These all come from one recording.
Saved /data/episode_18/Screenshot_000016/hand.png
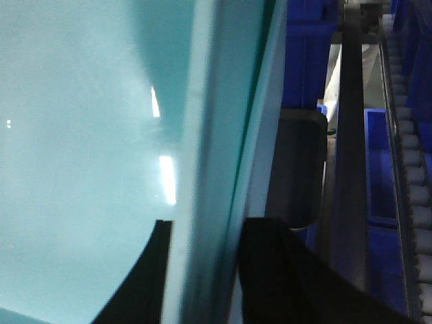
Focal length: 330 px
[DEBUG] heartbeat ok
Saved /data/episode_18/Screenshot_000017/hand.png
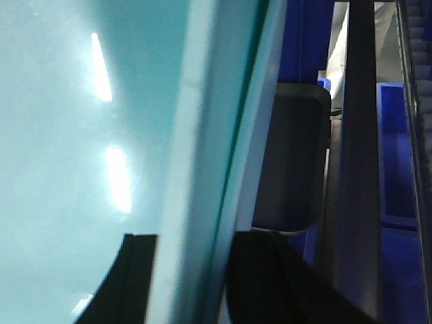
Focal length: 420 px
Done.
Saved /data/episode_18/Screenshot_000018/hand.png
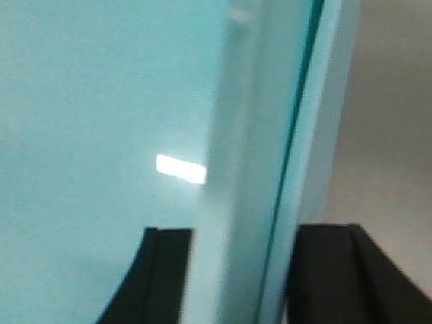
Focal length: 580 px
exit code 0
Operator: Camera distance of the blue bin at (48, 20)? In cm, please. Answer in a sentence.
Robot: Measured from the camera, the blue bin at (48, 20) is 19.1 centimetres away.
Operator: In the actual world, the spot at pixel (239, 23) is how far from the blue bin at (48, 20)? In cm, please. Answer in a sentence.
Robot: The straight-line distance between the spot at pixel (239, 23) and the blue bin at (48, 20) is 13.6 centimetres.
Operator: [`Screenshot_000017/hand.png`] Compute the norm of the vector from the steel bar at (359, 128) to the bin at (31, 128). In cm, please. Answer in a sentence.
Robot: The 3D distance between the steel bar at (359, 128) and the bin at (31, 128) comes to 36.2 centimetres.
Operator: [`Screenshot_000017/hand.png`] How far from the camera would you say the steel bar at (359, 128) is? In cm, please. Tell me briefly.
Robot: The depth of the steel bar at (359, 128) is 45.8 centimetres.
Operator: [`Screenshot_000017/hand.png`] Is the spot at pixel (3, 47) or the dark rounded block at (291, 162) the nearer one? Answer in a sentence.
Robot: Comparing how far the spot at pixel (3, 47) and the dark rounded block at (291, 162) are from the camera, the nearer is the spot at pixel (3, 47).
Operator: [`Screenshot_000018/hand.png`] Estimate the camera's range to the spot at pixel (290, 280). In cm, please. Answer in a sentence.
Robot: From the lens, the spot at pixel (290, 280) is about 10.7 centimetres away.
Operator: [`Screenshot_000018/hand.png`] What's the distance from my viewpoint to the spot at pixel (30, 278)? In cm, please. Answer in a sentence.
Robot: The camera is separated from the spot at pixel (30, 278) by 20.6 centimetres.
